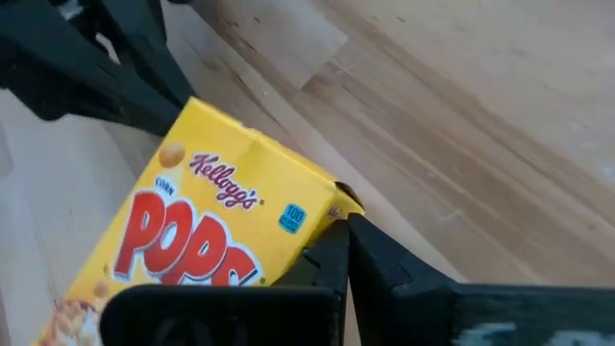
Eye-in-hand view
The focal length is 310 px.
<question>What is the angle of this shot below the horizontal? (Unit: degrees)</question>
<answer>61</answer>
